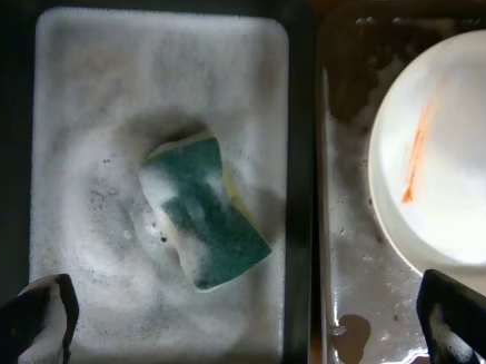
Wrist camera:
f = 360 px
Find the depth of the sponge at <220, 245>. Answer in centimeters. 22.1 centimeters
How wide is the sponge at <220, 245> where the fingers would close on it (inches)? 1.9 inches
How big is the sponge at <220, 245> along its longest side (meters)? 0.091 meters
